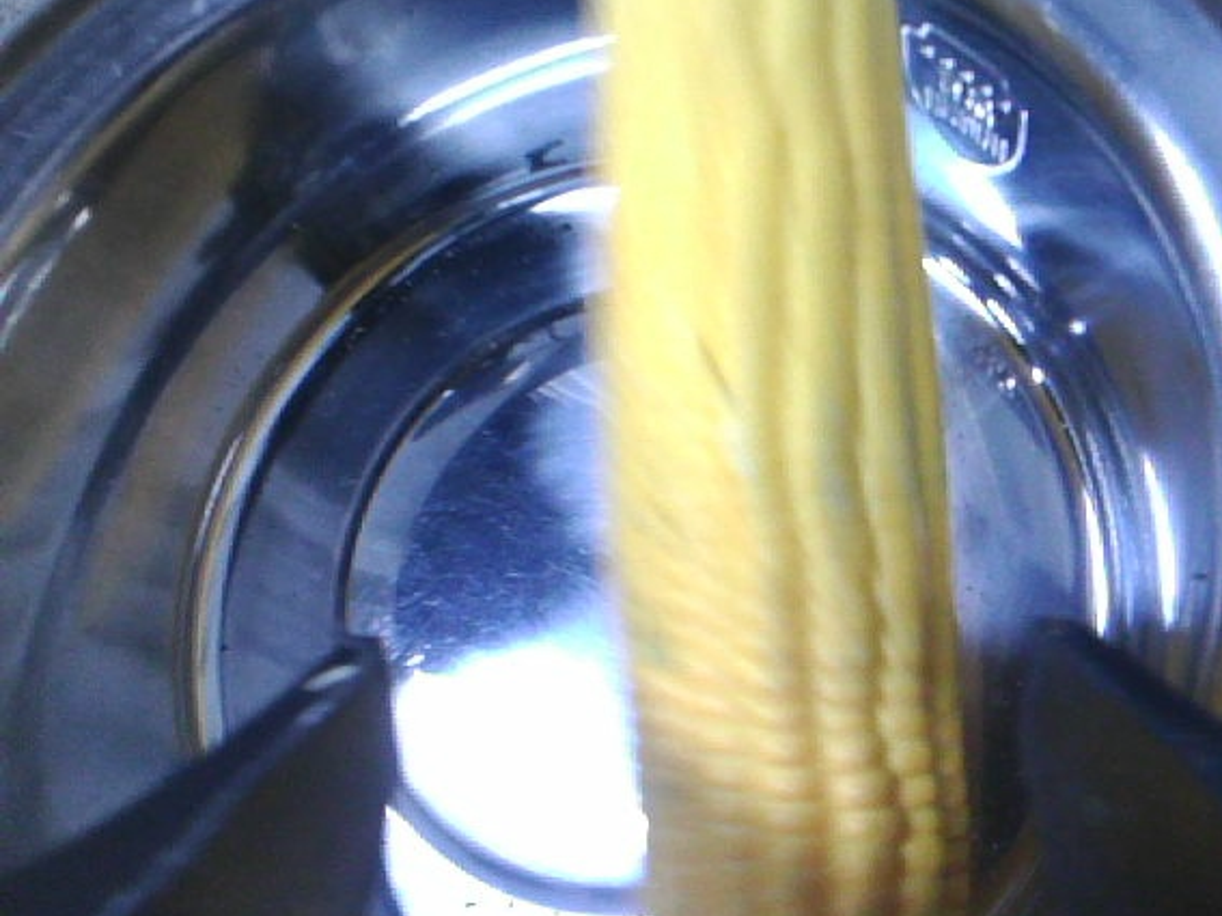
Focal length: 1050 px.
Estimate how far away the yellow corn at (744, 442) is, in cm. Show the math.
True size ≈ 3.7 cm
Opposite edges: (611, 451), (940, 430)
Apparent size = √((940 - 611)² + (451 - 430)²) = 330 px
Depth = focal length · true size / apparent size = 1050 · 3.7 / 330 = 11.8 cm
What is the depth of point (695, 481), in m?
0.11
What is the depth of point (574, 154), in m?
0.23
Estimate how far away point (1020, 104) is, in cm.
16.0
